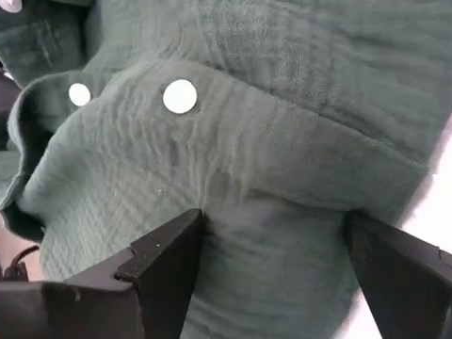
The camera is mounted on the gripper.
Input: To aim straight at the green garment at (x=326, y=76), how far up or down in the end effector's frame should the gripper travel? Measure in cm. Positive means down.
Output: -5.0
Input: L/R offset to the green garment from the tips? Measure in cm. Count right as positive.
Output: 1.5
